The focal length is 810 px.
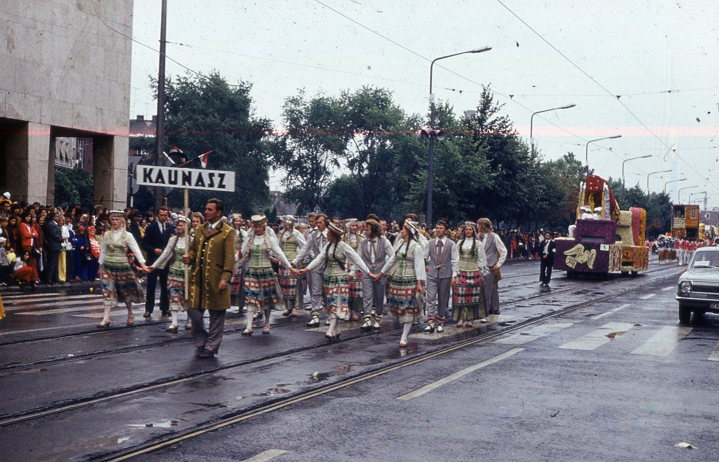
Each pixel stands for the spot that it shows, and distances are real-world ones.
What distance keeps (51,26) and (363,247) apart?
15.0 m

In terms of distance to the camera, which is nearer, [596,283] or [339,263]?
[339,263]

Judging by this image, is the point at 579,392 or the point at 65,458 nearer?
the point at 65,458

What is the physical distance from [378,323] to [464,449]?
7.08 meters

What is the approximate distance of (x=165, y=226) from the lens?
13.7 metres

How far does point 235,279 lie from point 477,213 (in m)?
31.0

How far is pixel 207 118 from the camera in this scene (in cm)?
5647

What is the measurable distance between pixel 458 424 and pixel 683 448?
1641mm

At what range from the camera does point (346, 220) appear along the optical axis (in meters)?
16.7

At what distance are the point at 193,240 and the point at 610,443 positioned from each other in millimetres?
5616

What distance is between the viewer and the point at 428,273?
12.9 m

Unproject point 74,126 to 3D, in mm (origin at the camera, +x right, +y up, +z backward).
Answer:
(-8844, 3234, -24984)

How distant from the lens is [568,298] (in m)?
19.6

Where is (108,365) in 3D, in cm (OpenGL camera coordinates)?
(-267, -143, -857)

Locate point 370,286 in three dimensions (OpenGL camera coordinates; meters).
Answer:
(0.17, -0.89, -12.84)

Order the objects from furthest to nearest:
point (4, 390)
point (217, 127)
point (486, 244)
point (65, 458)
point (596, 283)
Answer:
point (217, 127) > point (596, 283) > point (486, 244) > point (4, 390) > point (65, 458)

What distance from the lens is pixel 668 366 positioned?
941cm

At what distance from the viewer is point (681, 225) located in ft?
190

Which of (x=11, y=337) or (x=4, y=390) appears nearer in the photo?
(x=4, y=390)

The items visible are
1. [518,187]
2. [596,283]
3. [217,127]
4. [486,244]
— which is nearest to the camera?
[486,244]

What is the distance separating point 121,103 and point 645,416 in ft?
77.0

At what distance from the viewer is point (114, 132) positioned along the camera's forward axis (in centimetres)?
2689

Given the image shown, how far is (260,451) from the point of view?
541cm
